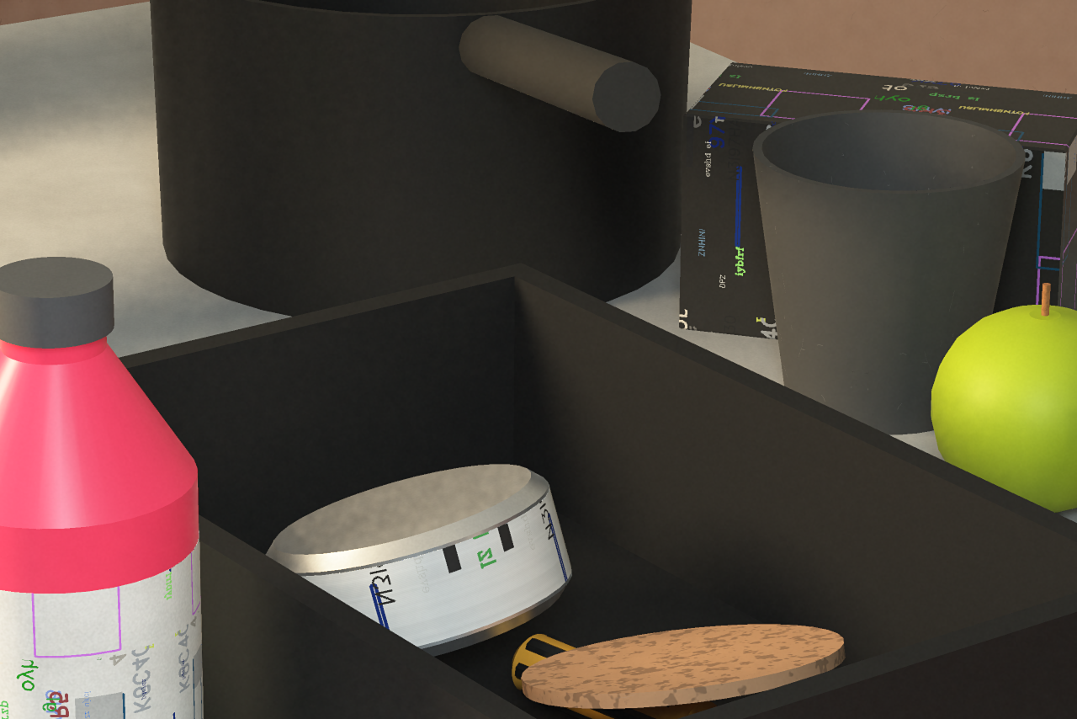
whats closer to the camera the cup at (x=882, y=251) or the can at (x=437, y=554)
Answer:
the can
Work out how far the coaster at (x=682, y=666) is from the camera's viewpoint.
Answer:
113 cm
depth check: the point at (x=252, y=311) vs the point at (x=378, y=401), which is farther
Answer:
the point at (x=252, y=311)
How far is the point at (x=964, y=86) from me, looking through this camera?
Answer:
150 cm
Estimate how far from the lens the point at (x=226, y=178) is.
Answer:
150 cm
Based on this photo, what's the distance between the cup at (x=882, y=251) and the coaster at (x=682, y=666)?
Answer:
27 cm
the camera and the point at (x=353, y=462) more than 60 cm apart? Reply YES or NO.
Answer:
YES
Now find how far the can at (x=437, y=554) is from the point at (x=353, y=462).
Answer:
14 cm
